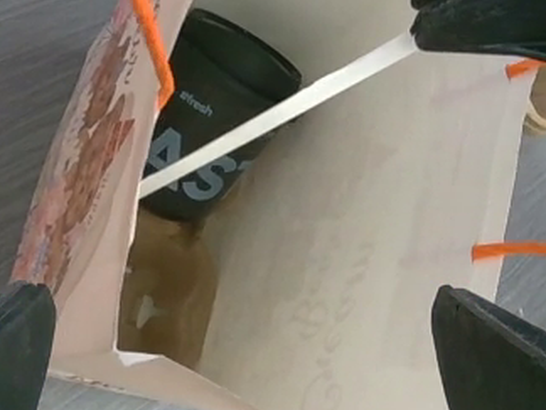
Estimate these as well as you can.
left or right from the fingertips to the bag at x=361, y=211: Right
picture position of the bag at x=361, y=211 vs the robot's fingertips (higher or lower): Higher
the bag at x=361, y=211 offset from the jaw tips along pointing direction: 4.3 inches
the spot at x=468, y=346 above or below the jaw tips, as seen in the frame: Below
